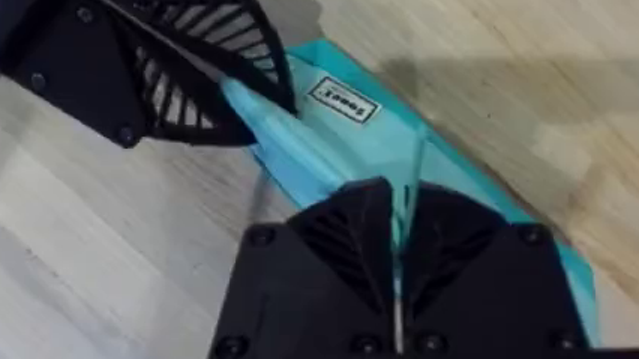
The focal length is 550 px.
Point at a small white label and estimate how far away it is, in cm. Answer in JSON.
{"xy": [333, 93], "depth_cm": 27.3}
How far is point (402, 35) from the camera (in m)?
0.317
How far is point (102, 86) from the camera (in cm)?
20.6
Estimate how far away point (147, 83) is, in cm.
21.7
